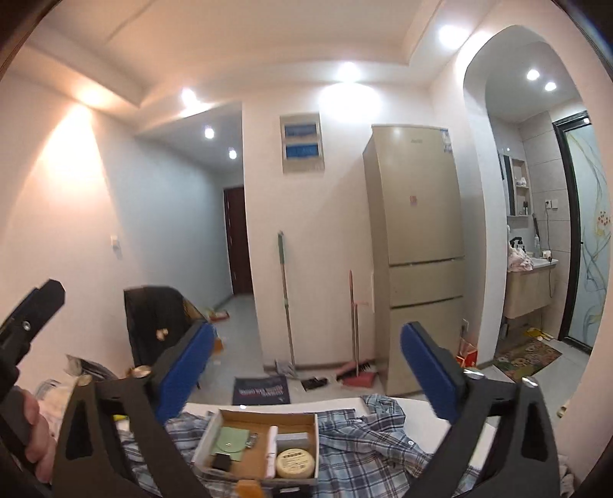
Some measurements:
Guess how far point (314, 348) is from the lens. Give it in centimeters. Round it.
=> approximately 183 centimeters
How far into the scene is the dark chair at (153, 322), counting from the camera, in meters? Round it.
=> approximately 1.33 meters
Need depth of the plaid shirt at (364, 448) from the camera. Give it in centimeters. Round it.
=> approximately 34 centimeters
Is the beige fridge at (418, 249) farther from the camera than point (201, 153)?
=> no
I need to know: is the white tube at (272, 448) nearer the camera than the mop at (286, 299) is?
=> yes
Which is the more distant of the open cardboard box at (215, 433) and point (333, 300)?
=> point (333, 300)
